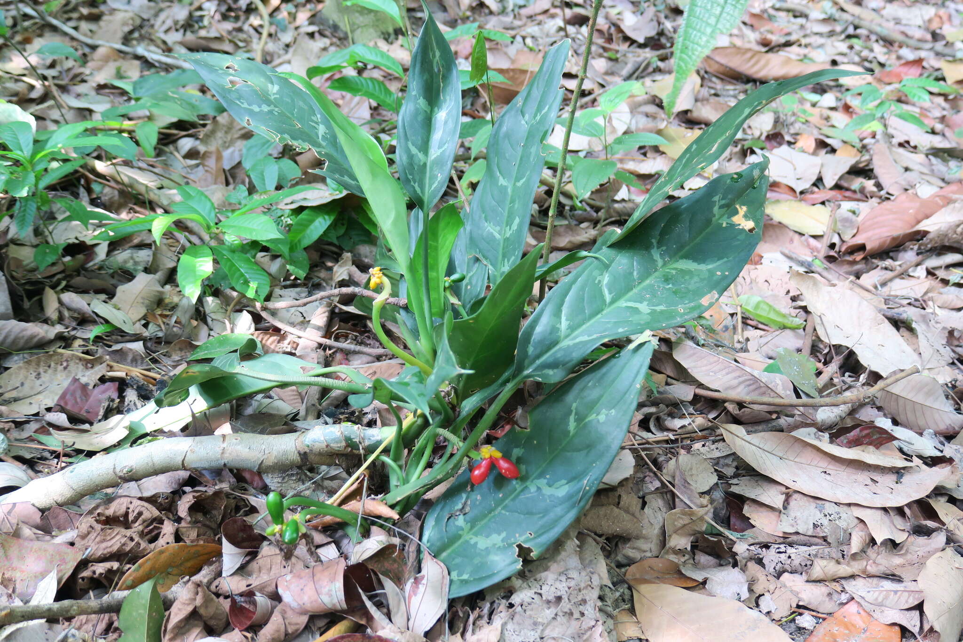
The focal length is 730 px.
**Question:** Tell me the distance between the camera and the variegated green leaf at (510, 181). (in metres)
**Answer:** roughly 0.554 meters

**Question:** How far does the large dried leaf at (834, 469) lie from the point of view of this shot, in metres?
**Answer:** roughly 0.561 meters

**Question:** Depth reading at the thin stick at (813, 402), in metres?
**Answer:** roughly 0.579 meters

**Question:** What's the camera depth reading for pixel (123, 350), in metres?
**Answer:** roughly 0.647 meters

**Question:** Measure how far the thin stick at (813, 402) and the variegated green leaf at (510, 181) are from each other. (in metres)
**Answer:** roughly 0.295 meters

